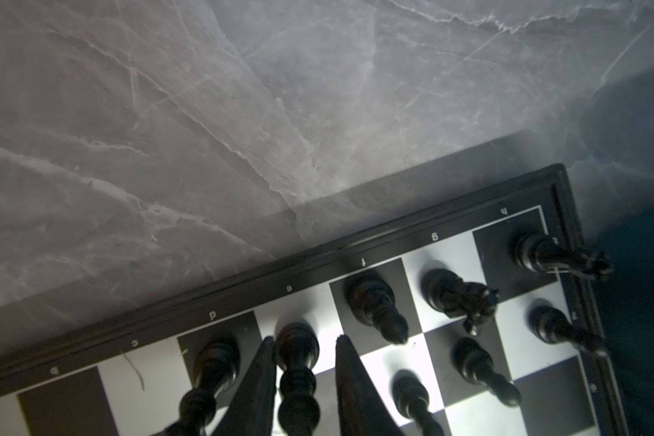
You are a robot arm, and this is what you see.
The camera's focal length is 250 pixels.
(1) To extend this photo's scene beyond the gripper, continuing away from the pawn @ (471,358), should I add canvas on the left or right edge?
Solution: Left.
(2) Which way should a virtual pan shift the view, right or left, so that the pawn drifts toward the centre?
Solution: Right.
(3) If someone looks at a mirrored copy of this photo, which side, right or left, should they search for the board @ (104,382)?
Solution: Right.
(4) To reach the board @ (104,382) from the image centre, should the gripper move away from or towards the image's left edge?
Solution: Towards.
